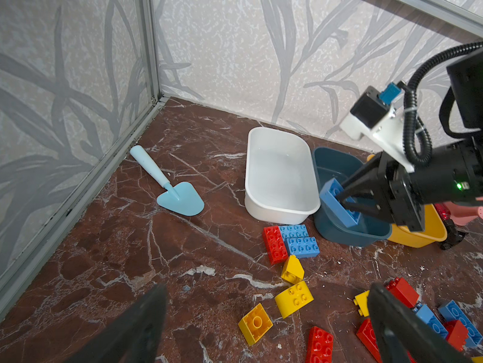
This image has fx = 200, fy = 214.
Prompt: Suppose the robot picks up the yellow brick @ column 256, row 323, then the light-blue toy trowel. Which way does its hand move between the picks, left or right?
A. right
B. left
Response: B

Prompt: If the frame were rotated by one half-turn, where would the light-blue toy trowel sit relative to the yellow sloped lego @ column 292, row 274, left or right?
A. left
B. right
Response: B

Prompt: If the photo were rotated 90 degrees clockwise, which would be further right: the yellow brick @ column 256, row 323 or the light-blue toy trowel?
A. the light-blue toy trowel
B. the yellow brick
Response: A

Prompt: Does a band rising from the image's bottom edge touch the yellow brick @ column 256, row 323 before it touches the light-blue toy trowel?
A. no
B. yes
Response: B

